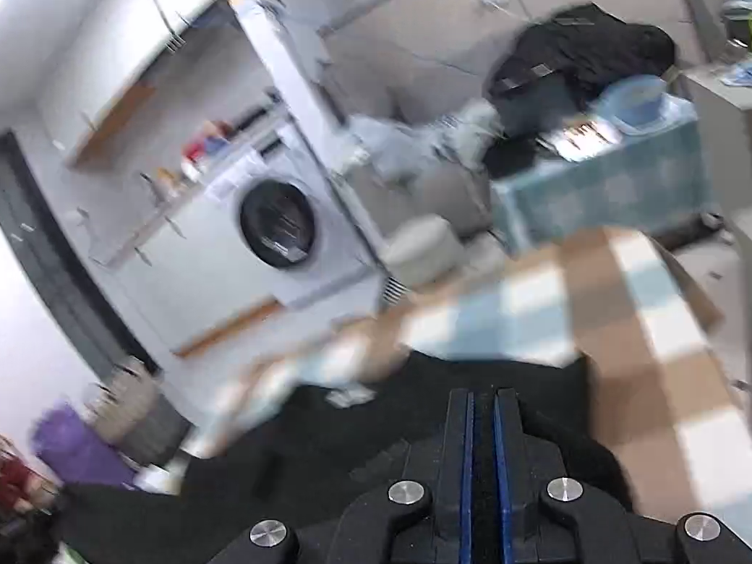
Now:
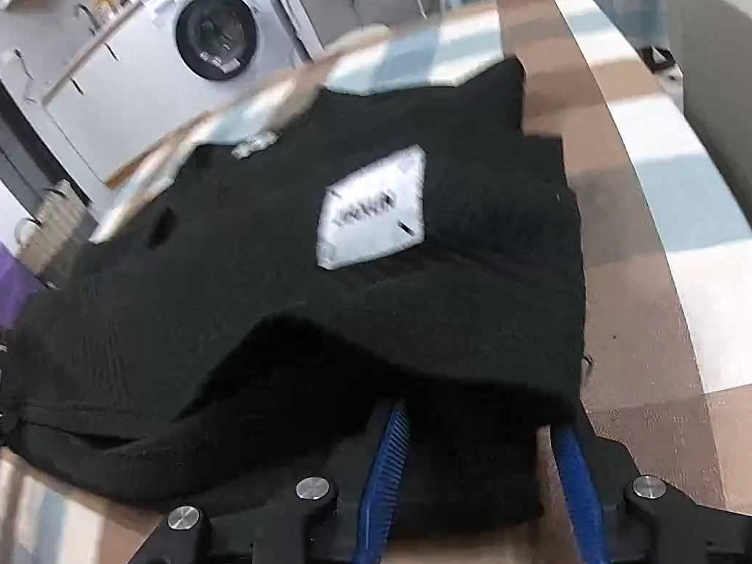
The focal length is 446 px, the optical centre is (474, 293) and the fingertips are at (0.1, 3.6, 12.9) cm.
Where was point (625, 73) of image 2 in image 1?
[692, 373]
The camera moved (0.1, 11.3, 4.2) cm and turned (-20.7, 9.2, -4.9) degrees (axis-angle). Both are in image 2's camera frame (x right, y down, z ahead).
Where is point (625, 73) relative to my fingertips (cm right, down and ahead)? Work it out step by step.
In image 1: (692, 373)
Lens distortion: too large to triangulate
Depth by eye ≈ 28.0 cm
Right of the camera ≈ 11.0 cm
Down from the camera ≈ -15.9 cm
From the fingertips = (right, down, depth) - fingertips = (11.0, -15.9, 28.0) - (0.1, 3.6, 12.9) = (10.9, -19.5, 15.1) cm
If I closed now, would that point be between the fingertips? no
